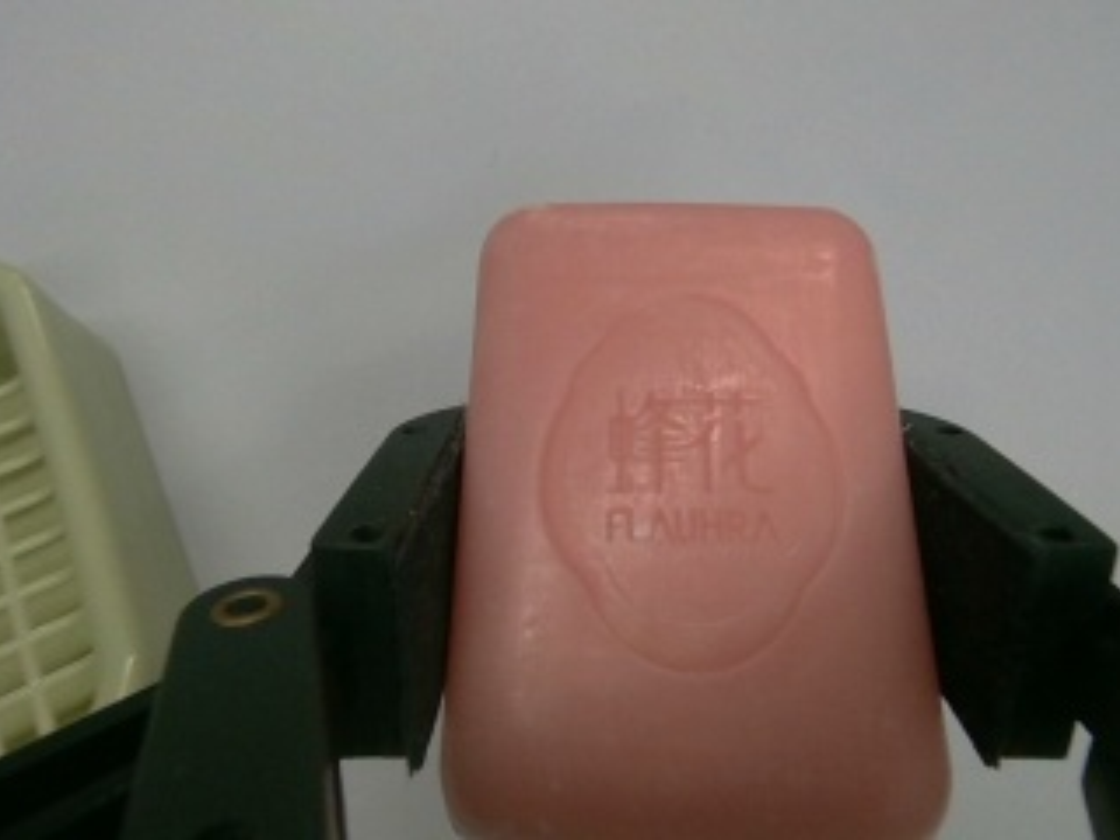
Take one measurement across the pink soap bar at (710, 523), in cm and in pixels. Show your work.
Actual size: about 4.5 cm
Endpoints: (463, 523), (911, 523)
Size in pixels = 911 - 463 = 448 px
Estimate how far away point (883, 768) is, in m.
0.07
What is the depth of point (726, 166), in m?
0.23
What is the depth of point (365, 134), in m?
0.23
